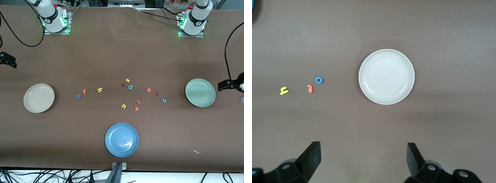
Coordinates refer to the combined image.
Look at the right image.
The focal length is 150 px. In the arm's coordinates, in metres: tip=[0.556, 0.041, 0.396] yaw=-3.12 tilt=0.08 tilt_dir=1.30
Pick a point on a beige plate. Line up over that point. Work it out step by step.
Beige plate: pixel (386, 76)
Spot straight below the gripper: (373, 87)
Offset right in the picture ≈ 0.049 m
Offset up in the picture ≈ 0.042 m
Picture right, in the arm's axes = (cos(yaw), sin(yaw)) = (cos(-3.12), sin(-3.12)) = (-1.000, -0.022)
Picture up, in the arm's axes = (-sin(yaw), cos(yaw)) = (0.022, -1.000)
Move = offset right × picture right + offset up × picture up = 0.049 × (-1.000, -0.022) + 0.042 × (0.022, -1.000) = (-0.048, -0.043) m
Goal = tip + move = (0.556, 0.041) + (-0.048, -0.043) = (0.508, -0.002) m
Length of the move = √((-0.048)² + (-0.043)²) = 0.064 m
Lined up before moving (within 0.02 m)? 0.064 ≥ 0.02, so no
